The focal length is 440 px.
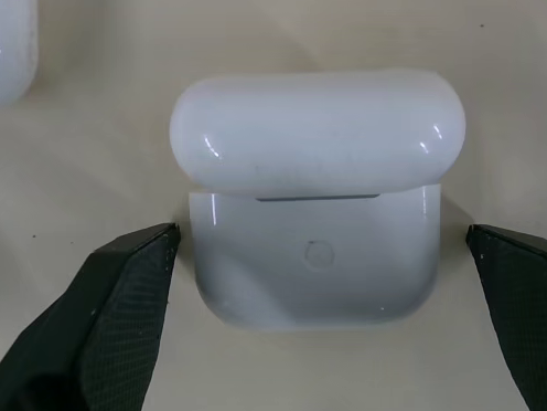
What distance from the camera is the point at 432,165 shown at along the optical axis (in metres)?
0.073

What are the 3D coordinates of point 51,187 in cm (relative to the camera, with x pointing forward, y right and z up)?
(10.4, -5.2, 0.4)

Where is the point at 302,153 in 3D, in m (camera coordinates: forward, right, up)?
(0.072, 0.005, 0.009)

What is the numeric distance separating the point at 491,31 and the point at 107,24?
0.085m

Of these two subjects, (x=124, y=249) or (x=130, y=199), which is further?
(x=130, y=199)

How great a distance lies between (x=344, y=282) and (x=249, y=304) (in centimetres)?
2.0

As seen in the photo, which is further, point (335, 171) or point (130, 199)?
point (130, 199)

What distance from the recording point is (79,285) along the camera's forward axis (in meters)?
0.068

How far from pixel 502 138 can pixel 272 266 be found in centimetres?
5.9

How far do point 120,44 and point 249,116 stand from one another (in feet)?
0.145

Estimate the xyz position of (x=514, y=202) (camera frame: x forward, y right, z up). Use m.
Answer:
(0.097, 0.055, 0.001)

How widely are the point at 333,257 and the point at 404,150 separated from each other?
26 millimetres

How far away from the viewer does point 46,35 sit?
0.098 meters

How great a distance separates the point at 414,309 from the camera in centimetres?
9.0

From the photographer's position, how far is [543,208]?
3.80 inches

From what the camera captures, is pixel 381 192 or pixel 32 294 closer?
pixel 381 192

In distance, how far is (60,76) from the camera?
9.9 centimetres

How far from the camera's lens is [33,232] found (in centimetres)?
10.7

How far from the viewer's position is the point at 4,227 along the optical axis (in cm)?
10.8

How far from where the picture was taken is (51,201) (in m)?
0.105
